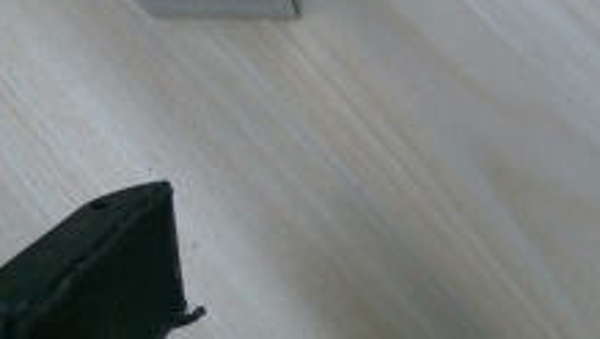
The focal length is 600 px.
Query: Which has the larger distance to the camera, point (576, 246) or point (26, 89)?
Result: Point (26, 89).
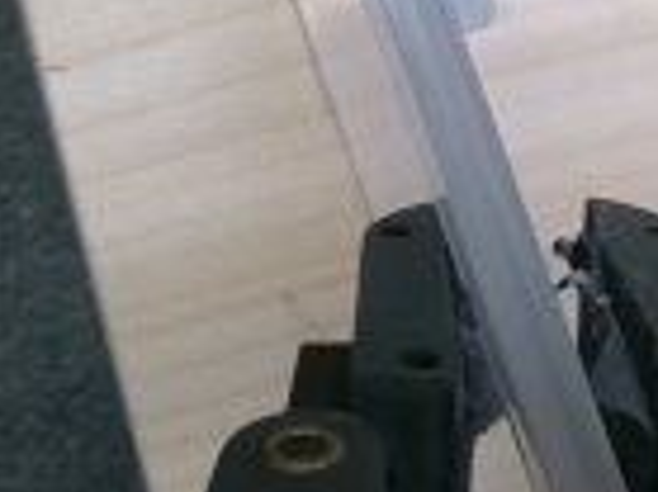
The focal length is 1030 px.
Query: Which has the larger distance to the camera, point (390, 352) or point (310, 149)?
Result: Point (310, 149).
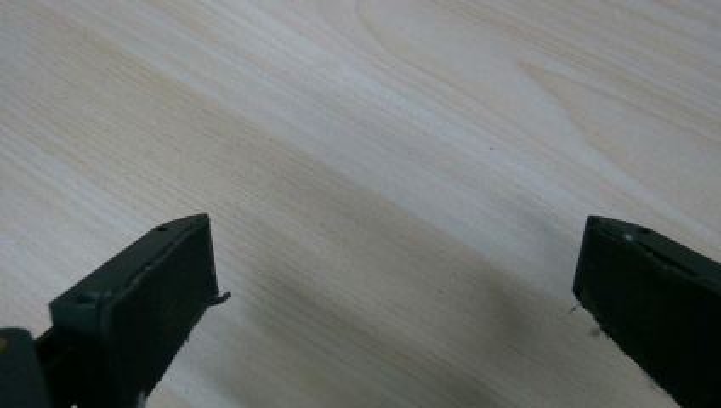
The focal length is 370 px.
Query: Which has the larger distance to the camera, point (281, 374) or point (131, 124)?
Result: Point (131, 124).
